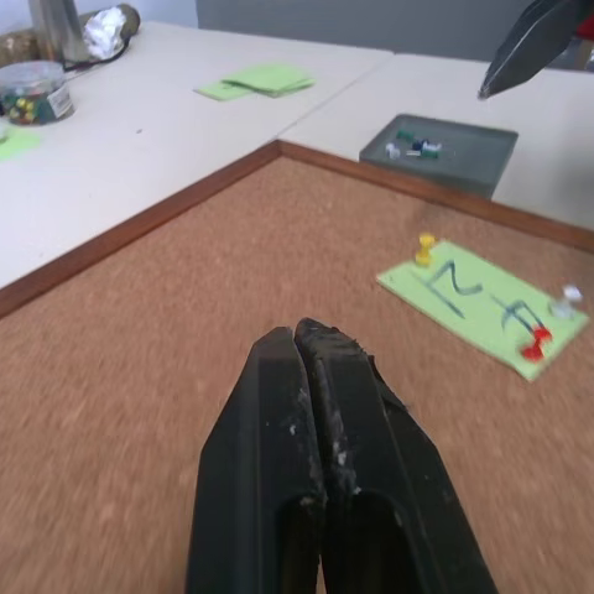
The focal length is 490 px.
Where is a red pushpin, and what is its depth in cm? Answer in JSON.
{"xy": [533, 353], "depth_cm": 18.9}
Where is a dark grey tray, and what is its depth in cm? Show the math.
Pixel: (470, 163)
Edges: (382, 130), (503, 166)
Size in the image = √((503 − 382)² + (166 − 130)²) = 126 px
Physical size ≈ 9.3 cm
Distance = focal length × physical size ÷ size in the image = 490 × 9.3 ÷ 126 = 36.2 cm
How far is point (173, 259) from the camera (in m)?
0.249
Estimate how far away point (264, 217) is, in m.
0.279
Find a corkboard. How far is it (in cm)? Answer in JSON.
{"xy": [30, 458], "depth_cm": 16.4}
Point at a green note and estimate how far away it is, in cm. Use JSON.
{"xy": [470, 296], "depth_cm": 21.7}
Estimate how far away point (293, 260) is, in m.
0.245
